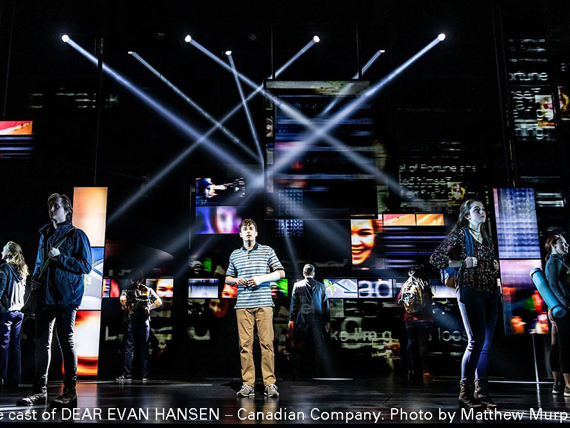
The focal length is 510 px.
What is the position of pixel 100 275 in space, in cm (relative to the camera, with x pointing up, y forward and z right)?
(-79, 647, -235)

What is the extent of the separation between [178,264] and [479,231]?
496cm

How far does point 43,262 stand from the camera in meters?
3.83

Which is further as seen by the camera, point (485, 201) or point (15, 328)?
point (485, 201)

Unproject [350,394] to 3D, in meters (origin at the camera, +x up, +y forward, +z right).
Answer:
(-1.71, 4.80, 0.62)

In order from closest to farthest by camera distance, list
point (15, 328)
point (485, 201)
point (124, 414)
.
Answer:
point (124, 414), point (15, 328), point (485, 201)

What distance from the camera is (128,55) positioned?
25.6ft

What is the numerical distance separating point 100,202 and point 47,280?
3217 millimetres

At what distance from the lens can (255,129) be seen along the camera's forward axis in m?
8.10

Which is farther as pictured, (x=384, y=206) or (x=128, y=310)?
(x=384, y=206)

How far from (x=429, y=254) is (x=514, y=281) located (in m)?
1.39

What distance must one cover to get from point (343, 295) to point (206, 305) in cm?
205

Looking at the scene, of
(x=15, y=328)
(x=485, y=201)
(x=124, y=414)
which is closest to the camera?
(x=124, y=414)

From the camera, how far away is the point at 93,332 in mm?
6333

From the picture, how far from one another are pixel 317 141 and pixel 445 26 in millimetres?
2528

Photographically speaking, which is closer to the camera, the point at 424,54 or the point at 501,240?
the point at 501,240

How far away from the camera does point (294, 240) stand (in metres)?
7.84

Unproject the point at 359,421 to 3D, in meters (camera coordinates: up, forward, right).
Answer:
(-1.29, 3.16, 0.46)

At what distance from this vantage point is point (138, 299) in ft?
21.4

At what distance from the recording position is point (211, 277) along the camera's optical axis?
7.57 m

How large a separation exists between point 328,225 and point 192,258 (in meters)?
2.14

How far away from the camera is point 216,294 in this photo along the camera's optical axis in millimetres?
7519

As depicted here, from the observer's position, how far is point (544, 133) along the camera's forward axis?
668 cm
